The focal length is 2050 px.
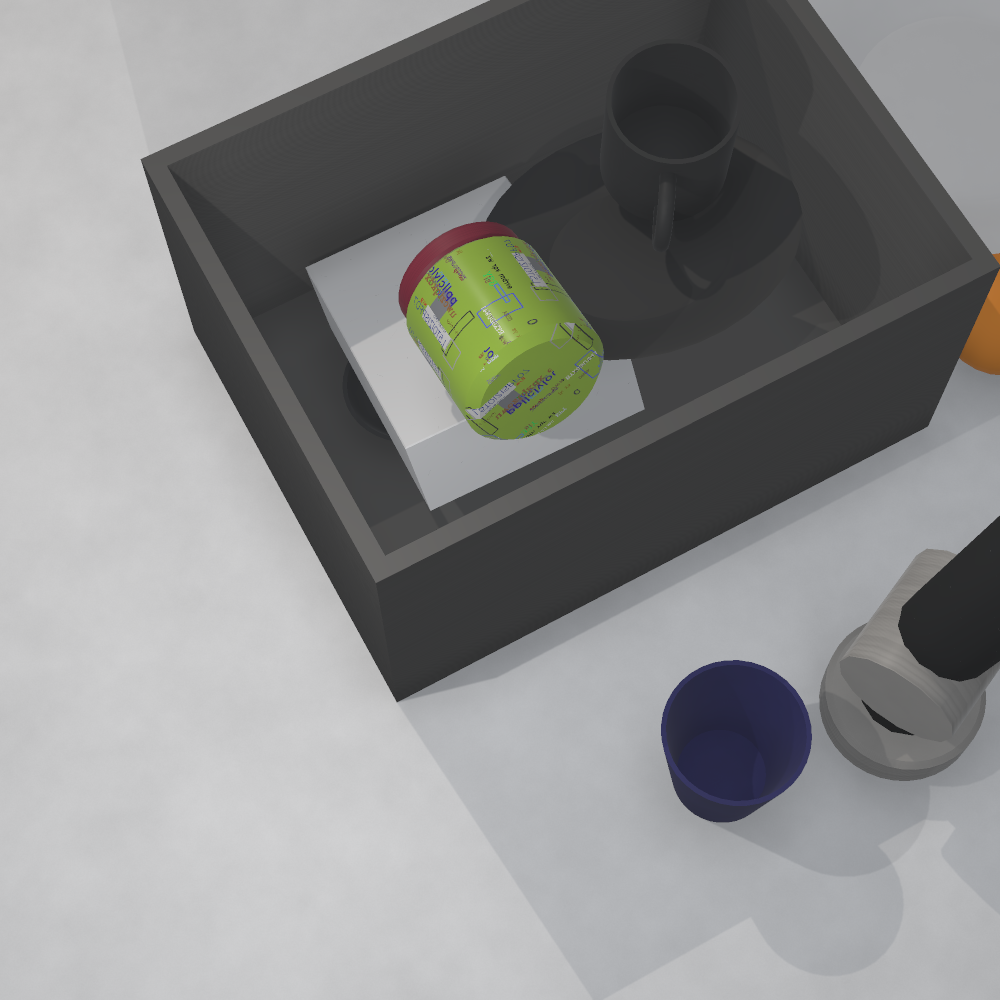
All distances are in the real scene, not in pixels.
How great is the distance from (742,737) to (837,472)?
0.195 m

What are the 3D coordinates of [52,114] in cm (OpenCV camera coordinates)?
(-32.0, -27.6, 146.5)

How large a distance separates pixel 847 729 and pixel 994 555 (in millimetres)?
282

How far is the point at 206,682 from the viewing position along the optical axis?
51.27 inches

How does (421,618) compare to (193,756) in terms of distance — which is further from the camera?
(193,756)

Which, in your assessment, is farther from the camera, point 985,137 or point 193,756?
point 985,137

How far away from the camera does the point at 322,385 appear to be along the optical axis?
137.8cm

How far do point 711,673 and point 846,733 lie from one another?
10.5cm

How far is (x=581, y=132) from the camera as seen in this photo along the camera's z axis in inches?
55.42

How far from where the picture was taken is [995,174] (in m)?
1.438

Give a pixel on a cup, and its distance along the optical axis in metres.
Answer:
[734,739], 1.282 metres

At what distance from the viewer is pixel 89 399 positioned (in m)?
1.379

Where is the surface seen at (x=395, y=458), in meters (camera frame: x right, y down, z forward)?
(-0.069, -0.028, 1.358)

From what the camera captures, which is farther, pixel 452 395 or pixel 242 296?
pixel 242 296

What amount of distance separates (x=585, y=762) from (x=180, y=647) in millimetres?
269

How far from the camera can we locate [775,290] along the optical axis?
1404 millimetres

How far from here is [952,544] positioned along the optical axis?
1.336 metres

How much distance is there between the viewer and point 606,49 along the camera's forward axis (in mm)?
1330
